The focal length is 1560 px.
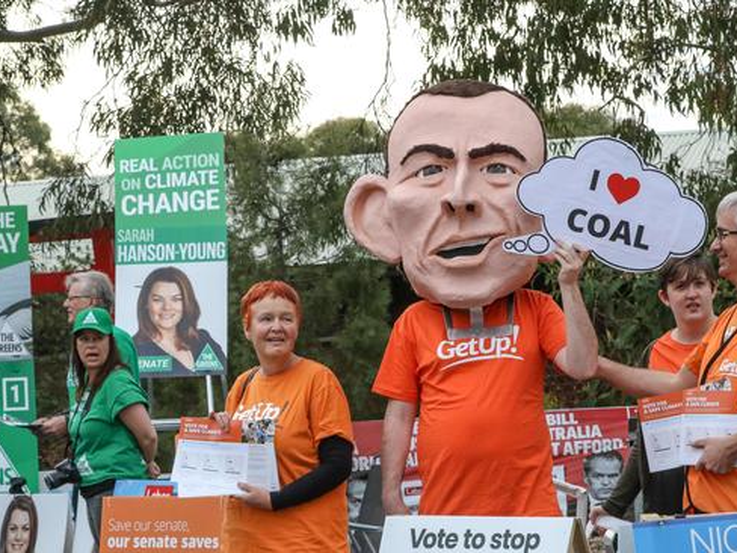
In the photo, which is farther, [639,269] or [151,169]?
[151,169]

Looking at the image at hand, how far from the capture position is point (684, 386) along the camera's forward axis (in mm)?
5638

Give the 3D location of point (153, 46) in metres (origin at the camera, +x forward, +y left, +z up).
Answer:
(13.08, 1.80, 1.92)

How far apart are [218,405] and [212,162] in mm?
3143

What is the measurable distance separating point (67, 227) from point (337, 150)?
2490 millimetres

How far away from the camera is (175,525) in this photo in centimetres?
648

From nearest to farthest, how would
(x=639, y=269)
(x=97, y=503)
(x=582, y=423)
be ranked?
1. (x=639, y=269)
2. (x=97, y=503)
3. (x=582, y=423)

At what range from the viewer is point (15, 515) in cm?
810

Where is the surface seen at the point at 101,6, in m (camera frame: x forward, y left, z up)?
(12.83, 2.18, 2.21)

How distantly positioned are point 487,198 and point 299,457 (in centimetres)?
123

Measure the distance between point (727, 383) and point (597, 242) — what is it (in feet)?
2.20

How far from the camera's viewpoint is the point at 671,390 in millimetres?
5635

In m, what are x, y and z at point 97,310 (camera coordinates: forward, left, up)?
(7.22, 1.25, -0.16)

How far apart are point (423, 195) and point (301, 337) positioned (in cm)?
796

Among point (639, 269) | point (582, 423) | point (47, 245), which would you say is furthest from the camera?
point (47, 245)

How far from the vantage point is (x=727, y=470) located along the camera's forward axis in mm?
5173

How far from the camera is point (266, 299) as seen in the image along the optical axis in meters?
6.14

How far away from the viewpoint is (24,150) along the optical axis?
27.0 m

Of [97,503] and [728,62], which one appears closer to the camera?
[97,503]

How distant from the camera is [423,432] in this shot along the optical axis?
5775 mm

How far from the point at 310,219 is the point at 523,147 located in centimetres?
722

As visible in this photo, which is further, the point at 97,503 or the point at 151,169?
the point at 151,169

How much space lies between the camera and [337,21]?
12.2 m
